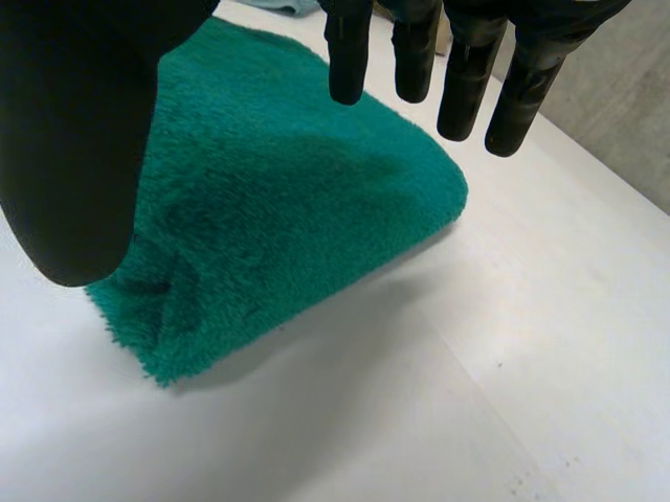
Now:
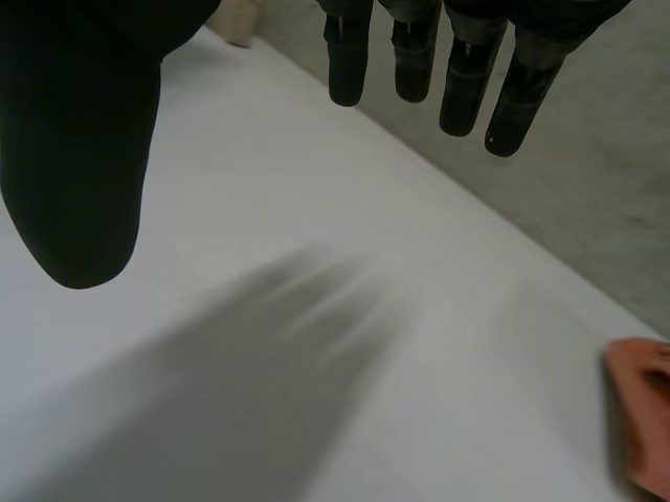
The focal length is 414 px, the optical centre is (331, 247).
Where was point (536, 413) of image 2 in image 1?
out of view
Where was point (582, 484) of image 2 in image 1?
out of view
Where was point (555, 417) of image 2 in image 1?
out of view
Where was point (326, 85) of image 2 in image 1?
hidden
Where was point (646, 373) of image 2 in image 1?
out of view
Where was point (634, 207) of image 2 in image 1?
out of view
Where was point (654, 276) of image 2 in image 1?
out of view
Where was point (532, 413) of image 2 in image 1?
out of view
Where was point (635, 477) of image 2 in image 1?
out of view
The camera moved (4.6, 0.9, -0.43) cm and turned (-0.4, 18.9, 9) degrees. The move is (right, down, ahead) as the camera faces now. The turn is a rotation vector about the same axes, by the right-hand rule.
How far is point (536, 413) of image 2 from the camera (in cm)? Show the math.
Same point in image 1: out of view, so can't triangulate
Estimated depth ≈ 27.7 cm
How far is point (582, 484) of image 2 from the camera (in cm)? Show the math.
Same point in image 1: out of view, so can't triangulate
Estimated depth ≈ 24.5 cm
